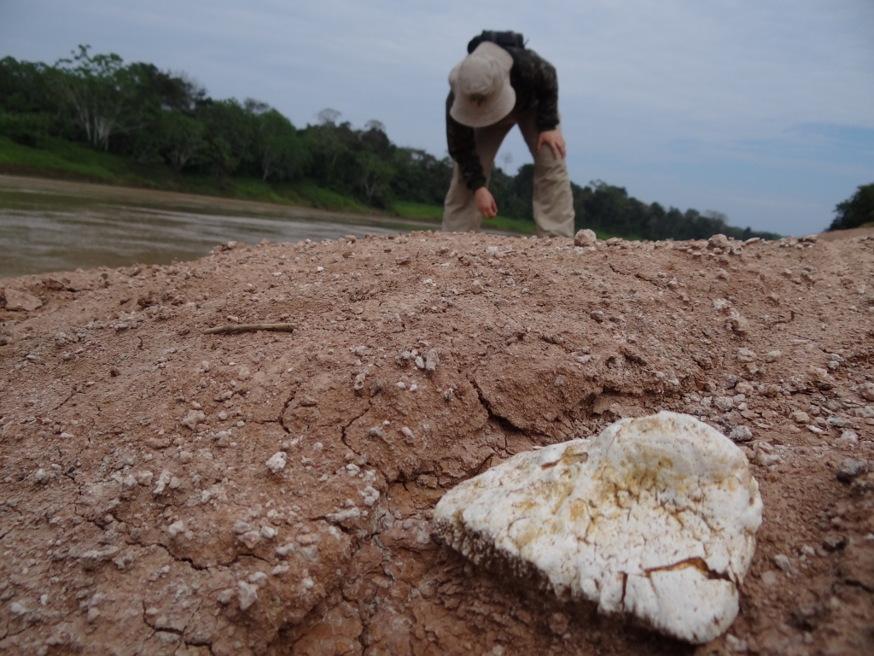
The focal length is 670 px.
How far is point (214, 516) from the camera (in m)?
1.11
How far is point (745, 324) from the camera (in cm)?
148.5
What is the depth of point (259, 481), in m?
1.15
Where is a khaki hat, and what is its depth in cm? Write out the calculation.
Position in the image: (482, 86)
Opposite edges: (472, 126), (493, 43)
Apparent span = √((493 − 472)² + (126 − 43)²) = 86 px
Actual span ≈ 30.2 cm
Depth = focal length × actual span ÷ apparent span = 670 × 30.2 ÷ 86 = 235.3 cm
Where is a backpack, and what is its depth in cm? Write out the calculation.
Position in the image: (498, 39)
Opposite edges: (468, 43), (523, 38)
Apparent span = √((523 − 468)² + (43 − 38)²) = 55 px
Actual span ≈ 20.5 cm
Depth = focal length × actual span ÷ apparent span = 670 × 20.5 ÷ 55 = 249.7 cm
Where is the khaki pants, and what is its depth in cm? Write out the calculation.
Position in the image: (544, 181)
Opposite edges: (449, 184), (570, 181)
Apparent span = √((570 − 449)² + (184 − 181)²) = 121 px
Actual span ≈ 46.7 cm
Depth = focal length × actual span ÷ apparent span = 670 × 46.7 ÷ 121 = 258.6 cm
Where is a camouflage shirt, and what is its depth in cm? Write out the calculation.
Position in the image: (528, 96)
Opposite edges: (457, 161), (552, 67)
Apparent span = √((552 − 457)² + (161 − 67)²) = 134 px
Actual span ≈ 50.0 cm
Depth = focal length × actual span ÷ apparent span = 670 × 50.0 ÷ 134 = 250.0 cm
